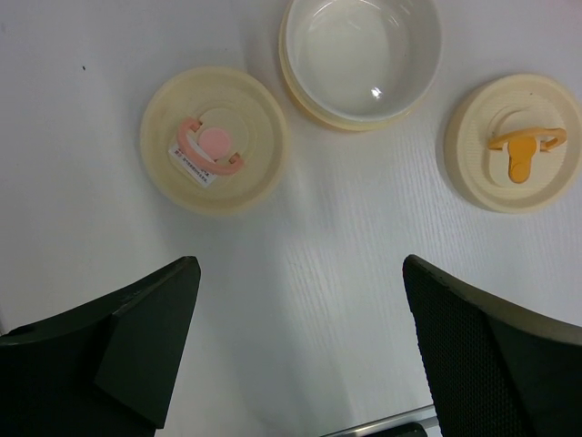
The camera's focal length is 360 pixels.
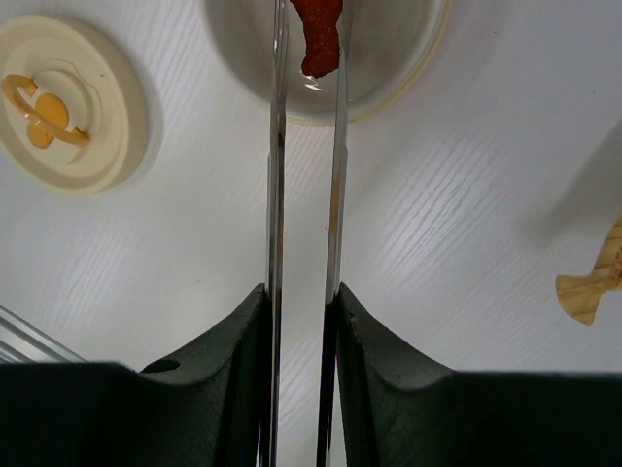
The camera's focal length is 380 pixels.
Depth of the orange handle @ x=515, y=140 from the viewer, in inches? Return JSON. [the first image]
{"estimate_in": 11.3}

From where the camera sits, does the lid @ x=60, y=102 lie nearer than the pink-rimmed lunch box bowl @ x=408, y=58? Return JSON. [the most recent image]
{"estimate": false}

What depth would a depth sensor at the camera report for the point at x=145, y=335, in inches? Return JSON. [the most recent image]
{"estimate_in": 13.2}

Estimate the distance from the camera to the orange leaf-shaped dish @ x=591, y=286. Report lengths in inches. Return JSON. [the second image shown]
{"estimate_in": 7.3}

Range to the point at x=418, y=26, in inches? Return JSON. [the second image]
{"estimate_in": 7.0}

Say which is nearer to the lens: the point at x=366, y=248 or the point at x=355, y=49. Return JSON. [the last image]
{"estimate": "point at x=355, y=49"}

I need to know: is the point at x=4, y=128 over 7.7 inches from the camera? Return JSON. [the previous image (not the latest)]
{"estimate": true}

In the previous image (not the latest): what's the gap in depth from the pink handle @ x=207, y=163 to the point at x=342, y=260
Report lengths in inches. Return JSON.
{"estimate_in": 2.3}

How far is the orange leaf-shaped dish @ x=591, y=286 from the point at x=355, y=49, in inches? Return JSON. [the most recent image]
{"estimate_in": 6.8}

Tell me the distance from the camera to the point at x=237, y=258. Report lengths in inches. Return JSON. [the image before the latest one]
{"estimate_in": 11.9}

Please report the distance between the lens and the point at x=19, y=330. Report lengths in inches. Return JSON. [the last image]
{"estimate_in": 14.5}

